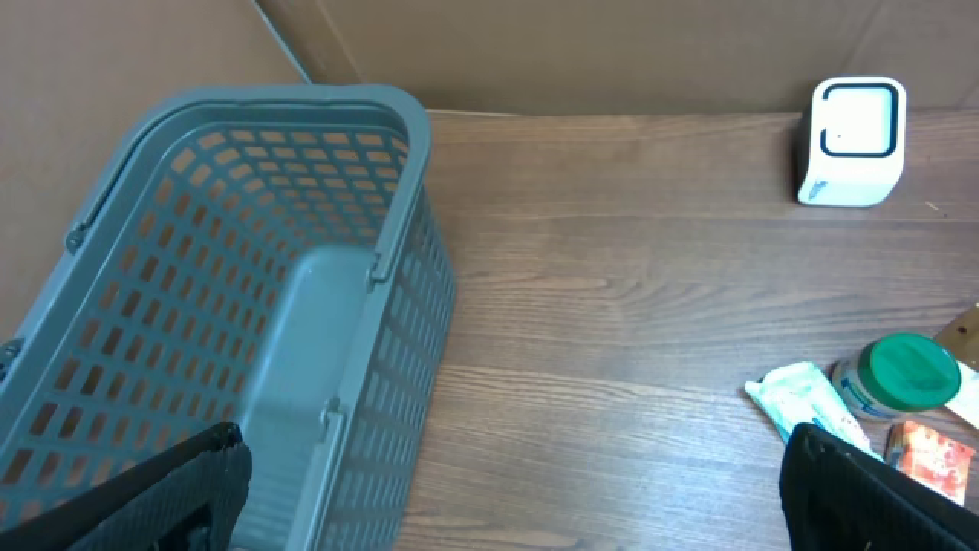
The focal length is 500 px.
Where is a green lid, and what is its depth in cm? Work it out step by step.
Pixel: (909, 374)
Edge pixels: (909, 334), (909, 410)
Size in the image = 410 − 334 = 76 px
Real size ≈ 6.6 cm
Depth = focal length × real size ÷ size in the image = 500 × 6.6 ÷ 76 = 43.4 cm
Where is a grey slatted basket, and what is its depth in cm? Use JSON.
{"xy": [242, 305], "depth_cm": 59.0}
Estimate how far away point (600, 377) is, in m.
0.555
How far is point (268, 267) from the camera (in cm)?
62.2
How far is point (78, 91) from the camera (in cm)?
48.5
